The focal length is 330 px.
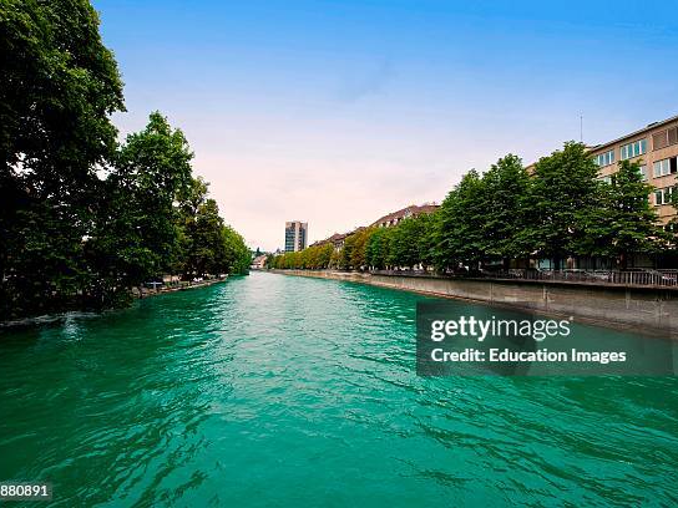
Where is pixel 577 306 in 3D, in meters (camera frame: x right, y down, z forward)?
(18.94, 4.22, 25.63)

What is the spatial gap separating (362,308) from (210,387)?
24.0 meters

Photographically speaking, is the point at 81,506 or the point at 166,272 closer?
the point at 81,506

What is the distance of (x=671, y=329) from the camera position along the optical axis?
19.2 meters

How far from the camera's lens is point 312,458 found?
23.0 feet

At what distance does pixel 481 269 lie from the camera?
44418mm

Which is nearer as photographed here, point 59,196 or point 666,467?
point 666,467

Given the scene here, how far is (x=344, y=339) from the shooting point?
1878 cm

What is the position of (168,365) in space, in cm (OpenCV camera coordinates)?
(-669, 441, 1319)

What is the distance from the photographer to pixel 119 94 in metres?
22.8

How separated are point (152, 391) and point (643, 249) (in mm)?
32060

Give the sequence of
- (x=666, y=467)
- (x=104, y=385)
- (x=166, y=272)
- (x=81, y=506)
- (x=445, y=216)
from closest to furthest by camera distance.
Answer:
1. (x=81, y=506)
2. (x=666, y=467)
3. (x=104, y=385)
4. (x=166, y=272)
5. (x=445, y=216)

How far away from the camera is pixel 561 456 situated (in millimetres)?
7291

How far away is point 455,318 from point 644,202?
1687 cm

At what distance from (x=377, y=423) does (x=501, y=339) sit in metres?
15.0

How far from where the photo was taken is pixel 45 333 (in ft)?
59.5

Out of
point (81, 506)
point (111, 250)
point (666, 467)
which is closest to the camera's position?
point (81, 506)

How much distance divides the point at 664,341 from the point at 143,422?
25643 mm

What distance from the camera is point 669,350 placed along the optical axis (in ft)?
55.4

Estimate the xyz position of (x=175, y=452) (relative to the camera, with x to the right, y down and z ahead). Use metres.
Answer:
(-3.50, 4.26, 7.15)

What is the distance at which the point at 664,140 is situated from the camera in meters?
34.2

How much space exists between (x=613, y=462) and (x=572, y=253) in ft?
92.9

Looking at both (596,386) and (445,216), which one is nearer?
(596,386)
